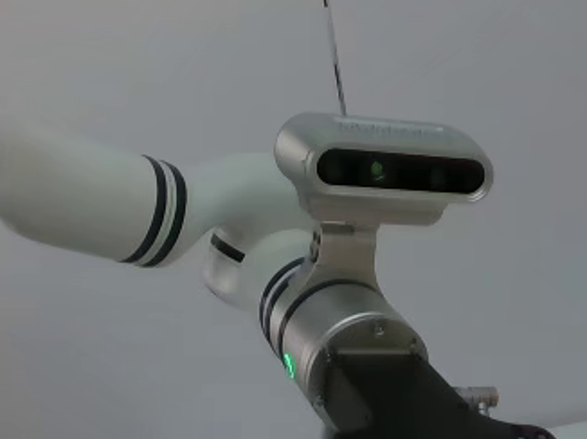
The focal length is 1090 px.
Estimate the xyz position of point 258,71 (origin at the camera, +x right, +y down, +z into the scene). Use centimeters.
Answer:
(-2.7, -11.5, 86.6)

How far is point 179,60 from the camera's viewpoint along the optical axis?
0.861 m

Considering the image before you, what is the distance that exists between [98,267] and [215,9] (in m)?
0.220

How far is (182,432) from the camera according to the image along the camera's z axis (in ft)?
2.916

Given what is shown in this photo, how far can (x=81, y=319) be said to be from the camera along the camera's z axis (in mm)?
877

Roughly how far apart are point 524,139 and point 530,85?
0.043 m

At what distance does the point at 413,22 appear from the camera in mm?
873

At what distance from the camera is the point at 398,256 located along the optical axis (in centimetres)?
89.6

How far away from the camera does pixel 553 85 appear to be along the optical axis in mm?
884

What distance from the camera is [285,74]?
2.845 ft

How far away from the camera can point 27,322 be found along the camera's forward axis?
0.875 m

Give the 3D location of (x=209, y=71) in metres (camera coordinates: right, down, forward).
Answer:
(-0.064, -0.115, 0.864)

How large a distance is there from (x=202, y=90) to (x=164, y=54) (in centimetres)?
3.9

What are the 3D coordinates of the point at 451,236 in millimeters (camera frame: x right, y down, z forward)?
(130, 14, 895)

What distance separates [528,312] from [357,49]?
10.21 inches

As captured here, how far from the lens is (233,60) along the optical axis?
2.833ft

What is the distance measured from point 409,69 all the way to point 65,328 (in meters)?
0.343

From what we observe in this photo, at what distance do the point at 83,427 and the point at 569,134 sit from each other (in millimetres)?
461
